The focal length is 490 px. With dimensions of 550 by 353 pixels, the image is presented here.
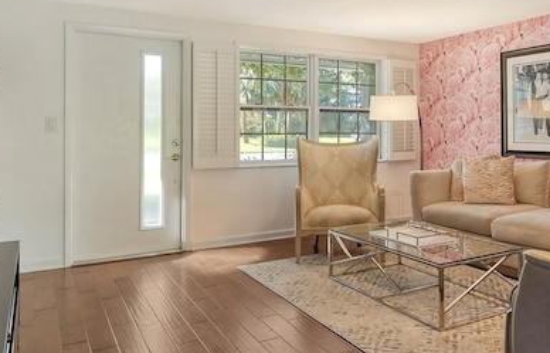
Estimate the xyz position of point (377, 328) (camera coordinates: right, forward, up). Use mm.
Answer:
(580, 2792, -841)

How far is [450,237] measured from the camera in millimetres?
3302

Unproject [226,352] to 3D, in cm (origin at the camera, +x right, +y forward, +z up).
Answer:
(-24, 260, -88)

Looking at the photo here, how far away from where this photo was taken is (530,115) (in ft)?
14.2

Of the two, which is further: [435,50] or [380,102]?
[435,50]

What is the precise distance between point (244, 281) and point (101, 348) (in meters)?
1.22

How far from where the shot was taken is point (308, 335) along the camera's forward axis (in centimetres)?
276

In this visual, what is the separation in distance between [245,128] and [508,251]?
2758mm

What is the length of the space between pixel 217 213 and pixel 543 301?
3.24 metres

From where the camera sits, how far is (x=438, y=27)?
472cm

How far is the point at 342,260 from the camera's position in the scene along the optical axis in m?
4.05

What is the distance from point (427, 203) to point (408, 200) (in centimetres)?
138

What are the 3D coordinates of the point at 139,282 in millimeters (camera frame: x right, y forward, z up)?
(-974, 3781, -764)

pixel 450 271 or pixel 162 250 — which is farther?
pixel 162 250

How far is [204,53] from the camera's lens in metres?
4.54

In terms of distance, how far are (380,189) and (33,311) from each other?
2718 millimetres

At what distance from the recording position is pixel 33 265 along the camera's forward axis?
411 cm

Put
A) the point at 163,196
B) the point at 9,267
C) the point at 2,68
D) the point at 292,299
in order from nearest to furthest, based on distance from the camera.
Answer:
the point at 9,267
the point at 292,299
the point at 2,68
the point at 163,196

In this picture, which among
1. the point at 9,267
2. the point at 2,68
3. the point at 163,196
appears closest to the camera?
the point at 9,267

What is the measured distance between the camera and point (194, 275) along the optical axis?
3.90 meters

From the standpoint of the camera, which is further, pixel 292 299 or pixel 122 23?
pixel 122 23

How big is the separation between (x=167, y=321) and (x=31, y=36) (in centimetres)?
248

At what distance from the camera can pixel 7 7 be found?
3845 millimetres
